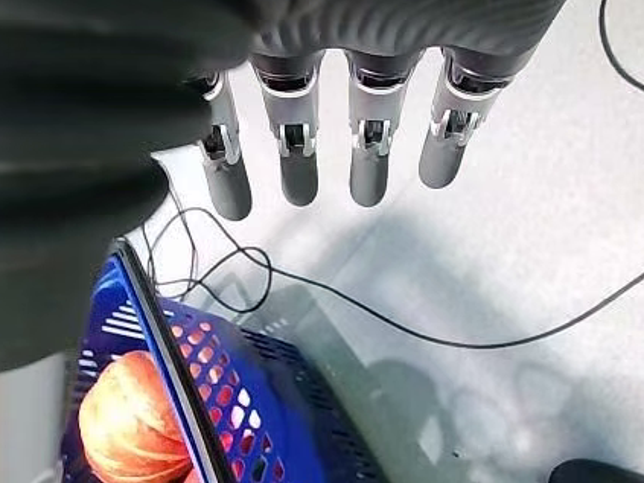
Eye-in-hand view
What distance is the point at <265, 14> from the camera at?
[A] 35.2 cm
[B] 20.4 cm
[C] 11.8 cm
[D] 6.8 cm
[D]
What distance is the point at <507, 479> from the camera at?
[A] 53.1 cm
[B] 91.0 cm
[A]
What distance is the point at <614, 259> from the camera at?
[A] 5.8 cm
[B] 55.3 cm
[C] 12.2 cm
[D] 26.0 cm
[B]
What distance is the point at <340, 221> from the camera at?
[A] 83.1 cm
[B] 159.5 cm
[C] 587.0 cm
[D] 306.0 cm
[A]
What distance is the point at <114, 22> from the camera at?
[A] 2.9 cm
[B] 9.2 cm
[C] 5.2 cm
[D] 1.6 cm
[C]
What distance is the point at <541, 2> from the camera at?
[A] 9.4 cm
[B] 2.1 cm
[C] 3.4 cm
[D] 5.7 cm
[A]
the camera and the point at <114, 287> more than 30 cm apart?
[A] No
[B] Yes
[B]
